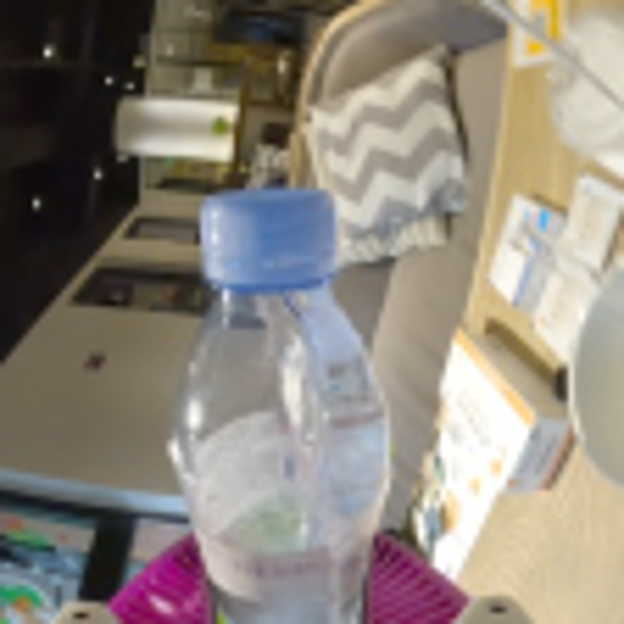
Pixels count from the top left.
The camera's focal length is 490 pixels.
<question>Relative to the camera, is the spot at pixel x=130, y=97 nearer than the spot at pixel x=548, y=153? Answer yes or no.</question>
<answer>No.</answer>
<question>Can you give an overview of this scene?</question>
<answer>A clear plastic bottle with a blue cap is held up close to the camera, with ribbed magenta gripper fingers behind it. The tilted background shows an indoor room with a grey seat holding a chevron cushion, a light wooden surface with boxes and packets, and a dark area dotted with small lights.</answer>
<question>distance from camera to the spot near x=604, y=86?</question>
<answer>8.6in.</answer>
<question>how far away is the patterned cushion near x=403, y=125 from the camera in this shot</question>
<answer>42.1in.</answer>
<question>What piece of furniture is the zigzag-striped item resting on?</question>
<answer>A grey sofa or padded seat</answer>
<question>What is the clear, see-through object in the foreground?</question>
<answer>It is a plastic bottle.</answer>
